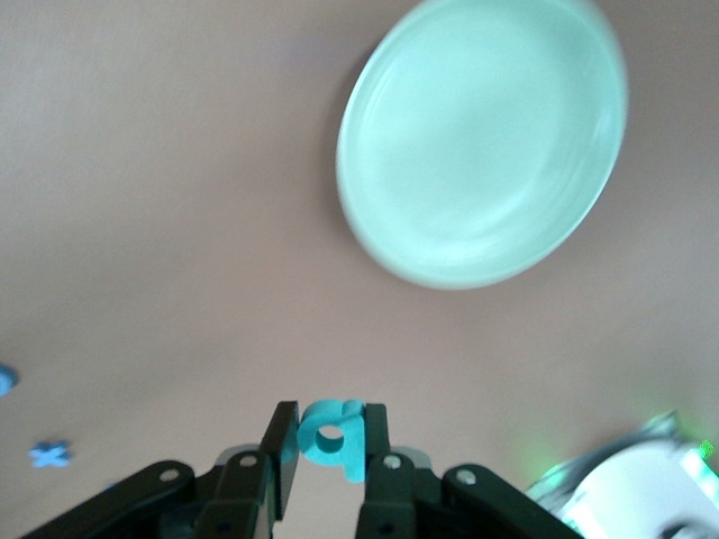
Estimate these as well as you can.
[request] Locate a green plate and estimate the distance from the camera (centimeters). (Use "unknown" if it's out of view.)
[reply] (483, 140), 30.5 centimetres
[request] Farther one, the point at (218, 521) or the point at (161, 154)?
[reply] The point at (161, 154).
[request] Compare the depth of the point at (112, 149) and the point at (419, 440); which is closer to the camera?
[reply] The point at (112, 149).
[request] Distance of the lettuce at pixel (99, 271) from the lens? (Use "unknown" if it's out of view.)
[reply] unknown
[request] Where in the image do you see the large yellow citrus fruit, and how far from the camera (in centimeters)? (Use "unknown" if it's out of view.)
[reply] unknown
